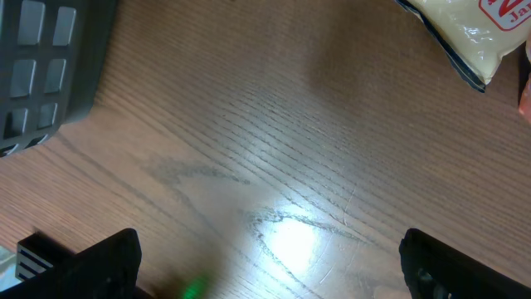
Operator: lateral offset of the packet seen at (479, 28) from the gripper fingers (inches)? Tell me briefly.
Robot: 4.2 inches right or so.
Operator: How far in the gripper's pointing direction does the packet seen at (479, 28) lie beyond the fingertips (inches)? Tell me briefly.
Robot: Still 2.9 inches.
